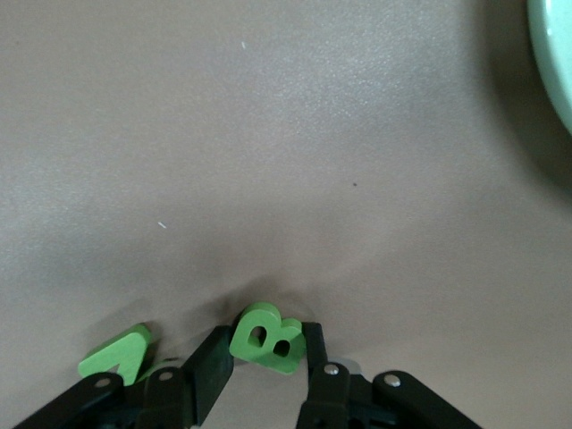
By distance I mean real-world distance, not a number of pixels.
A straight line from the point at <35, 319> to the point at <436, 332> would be 0.18 metres long.
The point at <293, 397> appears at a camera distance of 0.16 metres.
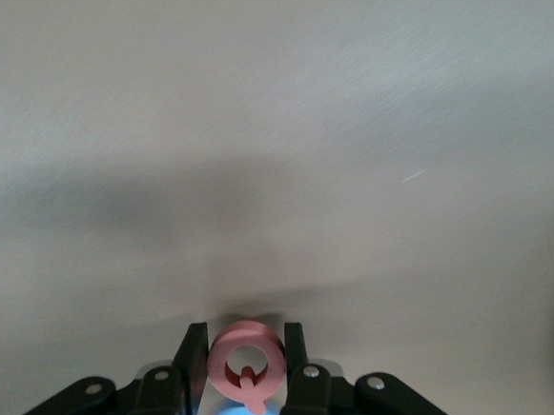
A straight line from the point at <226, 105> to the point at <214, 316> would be 0.09 metres long.
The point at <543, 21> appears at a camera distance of 0.15 metres.
